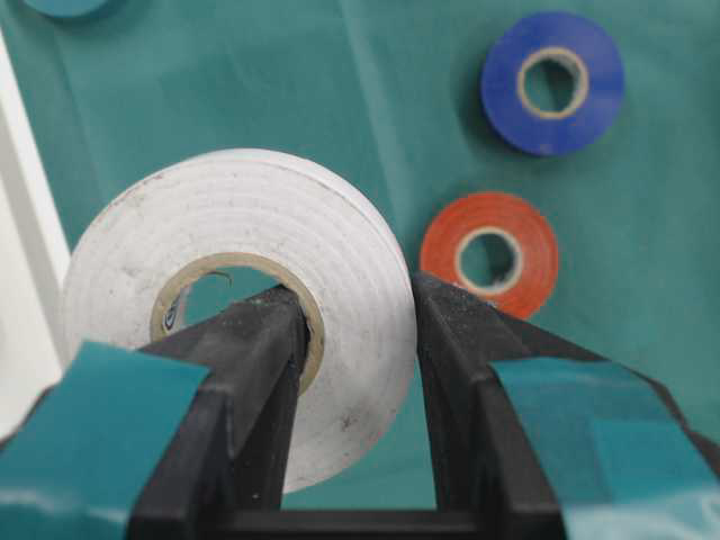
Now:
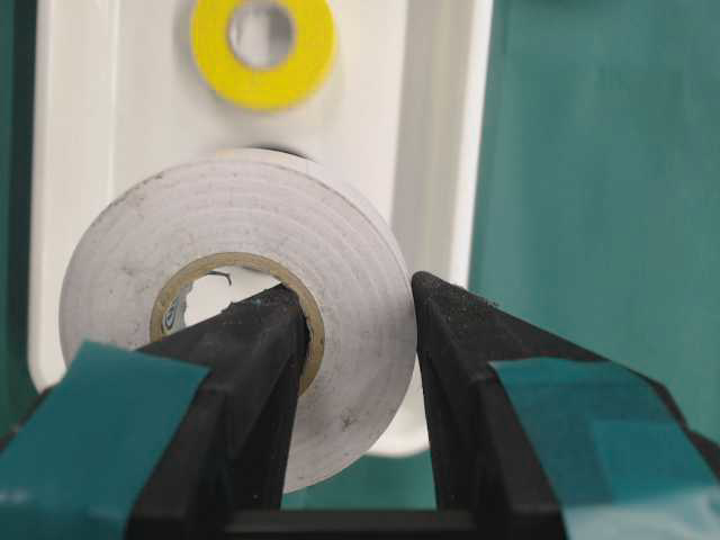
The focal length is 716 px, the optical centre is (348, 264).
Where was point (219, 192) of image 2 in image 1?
moved
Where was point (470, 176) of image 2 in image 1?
[48, 214]
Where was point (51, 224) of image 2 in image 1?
out of view
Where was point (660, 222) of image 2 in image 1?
hidden
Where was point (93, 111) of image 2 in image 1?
out of view
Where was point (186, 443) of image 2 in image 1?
on the gripper
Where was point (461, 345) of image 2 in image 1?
on the gripper
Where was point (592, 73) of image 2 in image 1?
[152, 84]
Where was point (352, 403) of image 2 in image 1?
moved
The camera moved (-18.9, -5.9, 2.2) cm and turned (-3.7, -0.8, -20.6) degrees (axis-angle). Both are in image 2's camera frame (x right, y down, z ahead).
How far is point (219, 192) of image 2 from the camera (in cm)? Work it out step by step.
Match in image 1: it moved, so can't triangulate
Depth by eye ~ 13.9 cm
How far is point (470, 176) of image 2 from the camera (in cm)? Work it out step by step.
Match in image 1: (48, 214)
Lens distortion: small
Without the rotation = (48, 214) rotated by (3.7, 0.8, 20.6) degrees = (101, 67)
Shift in x = 101 - 470 = -369 px
Pixels from centre = 101 - 348 = -247 px
Depth = (focal length * move right - pixels from centre * move ahead) / shift = (716 * (-18.9) - (-247) * 2.2) / (-369) = (-13532.4 - (-543.4)) / (-369) = -12989 / (-369) = 35.2 cm
